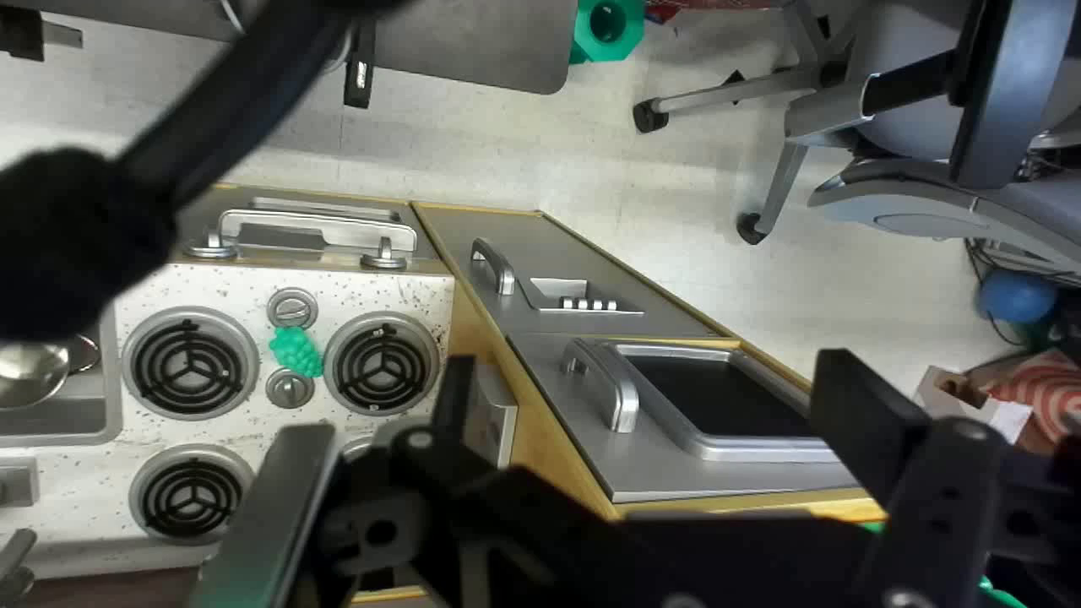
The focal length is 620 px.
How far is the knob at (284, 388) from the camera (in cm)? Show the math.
Real span ≈ 4.9 cm
Opposite edges: (268, 381), (310, 399)
Apparent span = √((310 - 268)² + (399 - 381)²) = 46 px
Distance from the camera = focal length · real span / apparent span = 620 · 4.9 / 46 = 66.0 cm
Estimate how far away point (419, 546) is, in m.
0.11
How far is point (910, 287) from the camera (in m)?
1.69
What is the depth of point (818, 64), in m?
1.00
